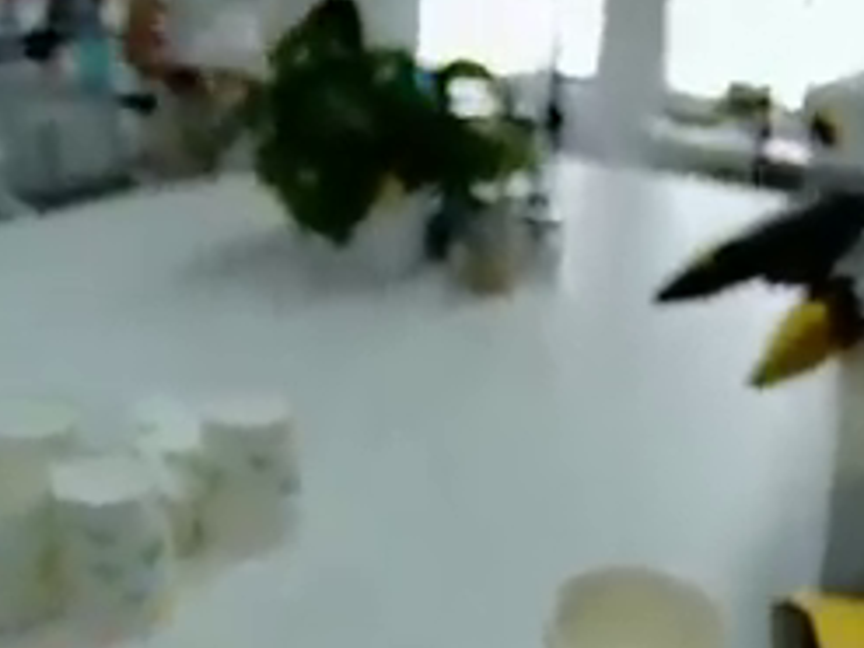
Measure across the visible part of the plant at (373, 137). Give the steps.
Actual size: about 27.6 cm
Edge pixels: (267, 82), (478, 193)
Size in the image = sqrt((478 - 267)^2 + (193 - 82)^2) = 238 px
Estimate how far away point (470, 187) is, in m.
0.859
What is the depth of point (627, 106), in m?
5.049
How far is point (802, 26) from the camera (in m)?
4.154
